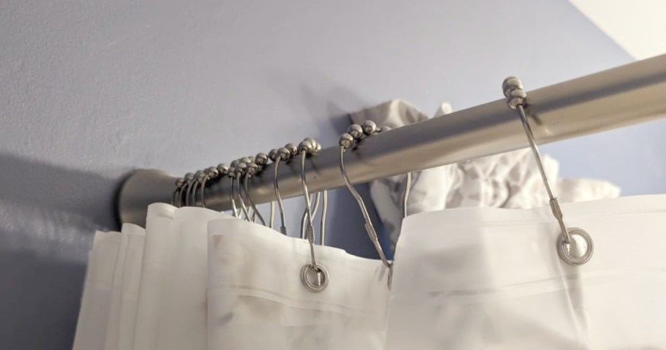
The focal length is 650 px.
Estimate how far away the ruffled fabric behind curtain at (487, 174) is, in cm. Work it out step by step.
Edge pixels: (387, 231), (614, 183)
Actual size ≈ 31.6 cm
Size in pixels = √((614 - 387)² + (231 - 183)²) = 232 px
Distance = focal length · actual size / size in pixels = 650 · 31.6 / 232 = 88.5 cm
